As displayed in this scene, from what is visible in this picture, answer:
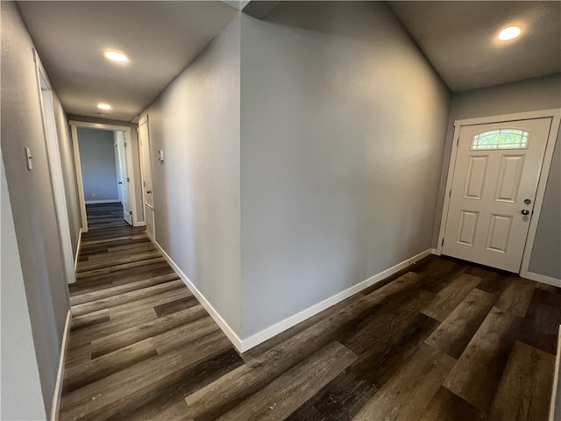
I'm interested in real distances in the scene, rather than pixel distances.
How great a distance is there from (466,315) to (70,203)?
4.94 meters

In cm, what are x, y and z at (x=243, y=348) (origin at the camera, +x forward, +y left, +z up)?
(176, 27, -102)

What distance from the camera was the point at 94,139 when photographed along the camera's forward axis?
763 cm

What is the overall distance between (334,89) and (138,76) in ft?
6.63

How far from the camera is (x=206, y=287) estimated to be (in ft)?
7.38

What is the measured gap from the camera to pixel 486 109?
124 inches

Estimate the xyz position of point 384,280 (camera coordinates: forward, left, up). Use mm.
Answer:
(2887, -1256, -843)

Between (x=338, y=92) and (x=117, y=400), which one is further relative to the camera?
(x=338, y=92)

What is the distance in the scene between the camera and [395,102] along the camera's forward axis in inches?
98.7

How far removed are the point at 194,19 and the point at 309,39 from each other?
2.59ft

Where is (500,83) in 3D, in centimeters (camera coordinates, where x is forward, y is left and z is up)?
(302, -279, 160)

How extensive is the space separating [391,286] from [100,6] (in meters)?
3.39

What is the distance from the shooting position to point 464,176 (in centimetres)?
343

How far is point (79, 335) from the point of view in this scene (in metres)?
1.90

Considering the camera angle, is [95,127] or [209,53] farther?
[95,127]

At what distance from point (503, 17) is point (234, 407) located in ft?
12.1

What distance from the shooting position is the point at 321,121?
6.19ft

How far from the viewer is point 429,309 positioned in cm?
232

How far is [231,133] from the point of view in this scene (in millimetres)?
1594

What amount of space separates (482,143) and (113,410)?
15.1 feet

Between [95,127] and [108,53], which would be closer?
[108,53]

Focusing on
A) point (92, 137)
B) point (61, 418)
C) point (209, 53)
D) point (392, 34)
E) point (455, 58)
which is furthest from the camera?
point (92, 137)

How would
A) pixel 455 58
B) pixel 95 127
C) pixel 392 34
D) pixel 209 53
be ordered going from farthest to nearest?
pixel 95 127
pixel 455 58
pixel 392 34
pixel 209 53
